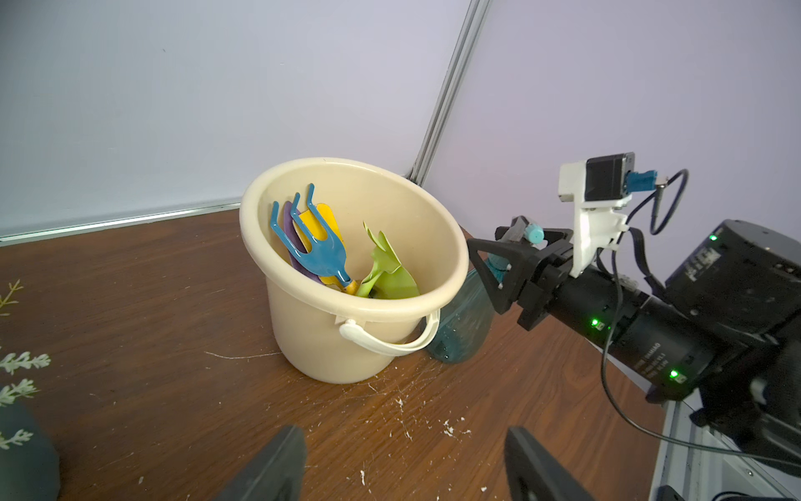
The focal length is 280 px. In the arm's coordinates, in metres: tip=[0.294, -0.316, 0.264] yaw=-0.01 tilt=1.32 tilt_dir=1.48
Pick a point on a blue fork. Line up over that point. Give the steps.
Blue fork: at (321, 256)
Spot straight below the gripper: below the picture
Gap right in the picture ≈ -0.055 m
Gap up in the picture ≈ 0.199 m
Picture right, in the arm's axes = (cos(yaw), sin(yaw)) = (cos(-0.01), sin(-0.01)) = (1.000, -0.010)
Picture up, in the arm's axes = (-sin(yaw), cos(yaw)) = (0.010, 1.000)
Move = gap right * picture right + gap up * picture up = -0.055 * (1.000, -0.010) + 0.199 * (0.010, 1.000) = (-0.053, 0.200) m
New position = tip + move = (0.294, -0.316) + (-0.053, 0.200) = (0.241, -0.116) m
Length of the move = sqrt((-0.053)^2 + 0.200^2) = 0.207 m
Lined up before the move (within 0.02 m)? 0.207 >= 0.02, so no
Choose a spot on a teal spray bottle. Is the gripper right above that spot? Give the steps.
Teal spray bottle: at (460, 329)
Spot straight below the gripper: below the picture
Gap right in the picture ≈ 0.133 m
Gap up in the picture ≈ 0.187 m
Picture right, in the arm's axes = (cos(yaw), sin(yaw)) = (cos(-0.01), sin(-0.01)) = (1.000, -0.010)
Picture up, in the arm's axes = (-sin(yaw), cos(yaw)) = (0.010, 1.000)
Move = gap right * picture right + gap up * picture up = 0.133 * (1.000, -0.010) + 0.187 * (0.010, 1.000) = (0.135, 0.186) m
New position = tip + move = (0.294, -0.316) + (0.135, 0.186) = (0.429, -0.130) m
Length of the move = sqrt(0.135^2 + 0.186^2) = 0.230 m
Lined up (within 0.02 m)? 0.230 >= 0.02, so no
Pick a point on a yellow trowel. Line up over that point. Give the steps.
Yellow trowel: at (316, 228)
Spot straight below the gripper: below the picture
Gap right in the picture ≈ -0.066 m
Gap up in the picture ≈ 0.226 m
Picture right, in the arm's axes = (cos(yaw), sin(yaw)) = (cos(-0.01), sin(-0.01)) = (1.000, -0.010)
Picture up, in the arm's axes = (-sin(yaw), cos(yaw)) = (0.010, 1.000)
Move = gap right * picture right + gap up * picture up = -0.066 * (1.000, -0.010) + 0.226 * (0.010, 1.000) = (-0.064, 0.227) m
New position = tip + move = (0.294, -0.316) + (-0.064, 0.227) = (0.230, -0.089) m
Length of the move = sqrt((-0.064)^2 + 0.227^2) = 0.236 m
Lined up before the move (within 0.02 m)? 0.236 >= 0.02, so no
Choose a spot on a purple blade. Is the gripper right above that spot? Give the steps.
Purple blade: at (288, 217)
Spot straight below the gripper: below the picture
Gap right in the picture ≈ -0.093 m
Gap up in the picture ≈ 0.205 m
Picture right, in the arm's axes = (cos(yaw), sin(yaw)) = (cos(-0.01), sin(-0.01)) = (1.000, -0.010)
Picture up, in the arm's axes = (-sin(yaw), cos(yaw)) = (0.010, 1.000)
Move = gap right * picture right + gap up * picture up = -0.093 * (1.000, -0.010) + 0.205 * (0.010, 1.000) = (-0.091, 0.206) m
New position = tip + move = (0.294, -0.316) + (-0.091, 0.206) = (0.203, -0.110) m
Length of the move = sqrt((-0.091)^2 + 0.206^2) = 0.225 m
Lined up (within 0.02 m)? 0.225 >= 0.02, so no
